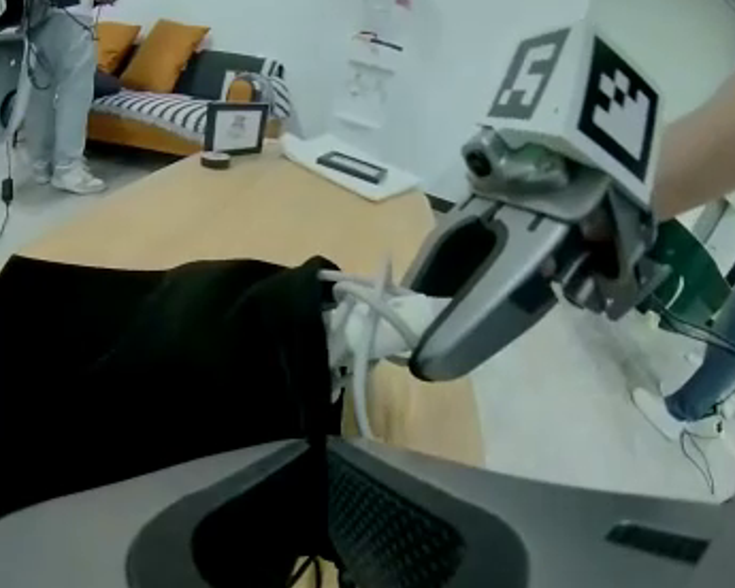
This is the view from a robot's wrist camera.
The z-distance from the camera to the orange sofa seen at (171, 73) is 1.32 m.
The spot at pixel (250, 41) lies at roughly 1.45 m from the camera.
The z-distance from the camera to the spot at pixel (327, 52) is 1.52 m.
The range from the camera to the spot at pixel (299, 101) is 1.68 m.
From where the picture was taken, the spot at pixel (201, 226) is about 0.35 m away.
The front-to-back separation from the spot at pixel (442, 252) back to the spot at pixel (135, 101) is 0.90 m.
